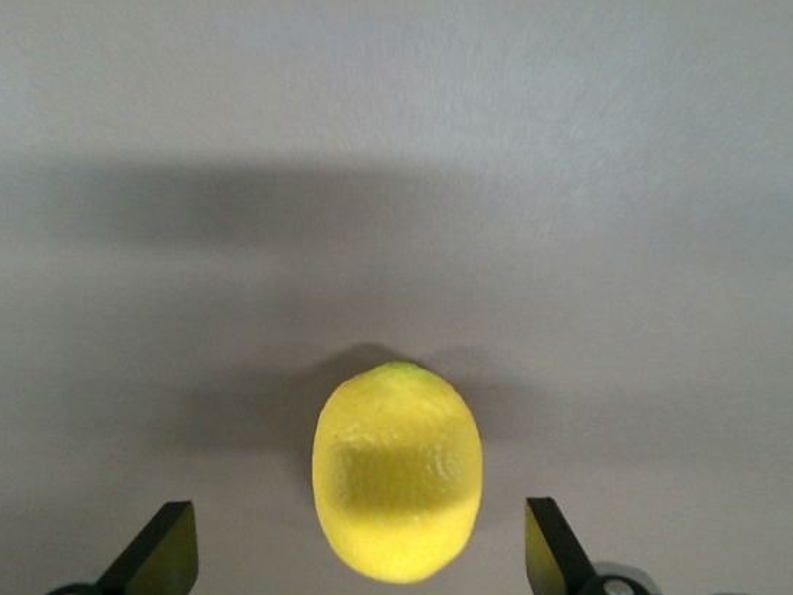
The lemon seen at (x=397, y=458): how wide? Tell me briefly.
The width of the lemon seen at (x=397, y=458) is 5.2 centimetres.
how far away is the lemon seen at (x=397, y=458) from the camera in this shot
Tell me briefly.
The range from the camera to the lemon seen at (x=397, y=458) is 15.9 centimetres.
